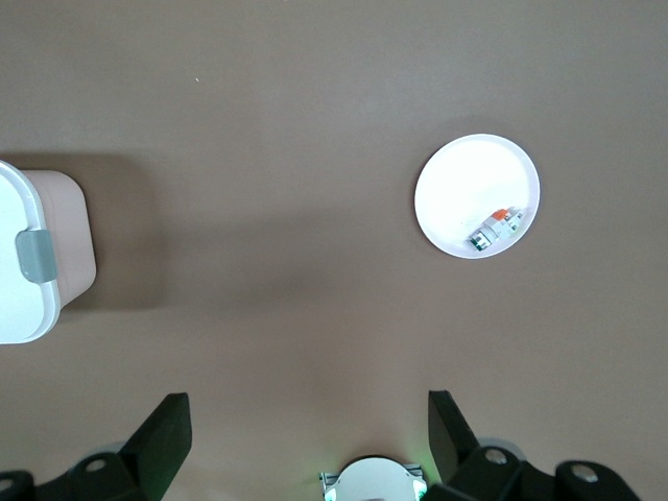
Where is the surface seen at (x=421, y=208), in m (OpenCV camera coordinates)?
(0.128, -0.066, 0.608)

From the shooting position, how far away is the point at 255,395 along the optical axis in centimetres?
70.7

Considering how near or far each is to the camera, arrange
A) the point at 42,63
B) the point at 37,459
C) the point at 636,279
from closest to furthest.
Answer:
the point at 42,63 → the point at 636,279 → the point at 37,459

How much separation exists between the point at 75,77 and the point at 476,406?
0.825 m

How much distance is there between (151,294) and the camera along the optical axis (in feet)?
2.177

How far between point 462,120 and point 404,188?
5.04 inches

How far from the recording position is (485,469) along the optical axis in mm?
99

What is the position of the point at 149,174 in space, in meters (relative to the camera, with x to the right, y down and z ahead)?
(-0.285, -0.118, 0.614)

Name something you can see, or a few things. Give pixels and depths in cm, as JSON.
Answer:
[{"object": "plate", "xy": [470, 188], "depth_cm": 60.8}]

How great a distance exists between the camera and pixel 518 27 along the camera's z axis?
555 mm

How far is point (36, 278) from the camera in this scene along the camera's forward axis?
489mm

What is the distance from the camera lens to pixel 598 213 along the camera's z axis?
61.6cm

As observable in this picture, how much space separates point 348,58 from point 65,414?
77.8cm

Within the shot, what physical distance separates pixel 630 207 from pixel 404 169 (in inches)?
13.93

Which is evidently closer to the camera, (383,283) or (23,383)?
(383,283)

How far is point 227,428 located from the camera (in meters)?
0.725

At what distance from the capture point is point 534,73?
1.867ft
